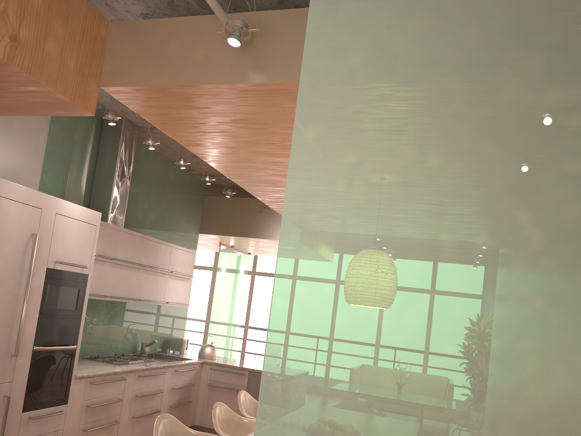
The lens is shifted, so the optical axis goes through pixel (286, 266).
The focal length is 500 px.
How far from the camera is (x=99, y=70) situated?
9.48 ft

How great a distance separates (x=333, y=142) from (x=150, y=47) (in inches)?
78.0

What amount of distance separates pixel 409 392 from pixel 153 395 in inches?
182

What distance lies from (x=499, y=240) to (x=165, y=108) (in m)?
2.49

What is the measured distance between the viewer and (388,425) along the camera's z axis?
3.88 ft

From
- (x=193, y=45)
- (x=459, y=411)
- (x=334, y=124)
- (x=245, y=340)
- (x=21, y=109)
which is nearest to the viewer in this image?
(x=459, y=411)

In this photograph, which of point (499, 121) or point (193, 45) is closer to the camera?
point (499, 121)

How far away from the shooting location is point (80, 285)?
4134mm

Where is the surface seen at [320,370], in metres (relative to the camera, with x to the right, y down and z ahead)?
(0.08, 0.26, 1.25)

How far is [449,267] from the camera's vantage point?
1186 millimetres

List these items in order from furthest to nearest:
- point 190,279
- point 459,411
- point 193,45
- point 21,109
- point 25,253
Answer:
point 190,279, point 25,253, point 21,109, point 193,45, point 459,411

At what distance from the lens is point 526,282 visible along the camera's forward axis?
113cm

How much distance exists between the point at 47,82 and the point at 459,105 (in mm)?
2172

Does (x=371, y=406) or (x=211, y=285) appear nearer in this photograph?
(x=371, y=406)

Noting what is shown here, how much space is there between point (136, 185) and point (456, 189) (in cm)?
520

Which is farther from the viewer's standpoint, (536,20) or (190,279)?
(190,279)

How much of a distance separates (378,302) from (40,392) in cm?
346

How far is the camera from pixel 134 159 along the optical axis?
19.0 feet

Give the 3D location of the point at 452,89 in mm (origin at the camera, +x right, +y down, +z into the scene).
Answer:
(409, -436, 1236)

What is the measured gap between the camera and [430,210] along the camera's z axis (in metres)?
1.22

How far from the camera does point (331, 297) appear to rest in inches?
49.7

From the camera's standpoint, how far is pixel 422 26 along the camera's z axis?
1.28m

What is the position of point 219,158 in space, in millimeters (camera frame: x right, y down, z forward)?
(-544, -870, 4036)
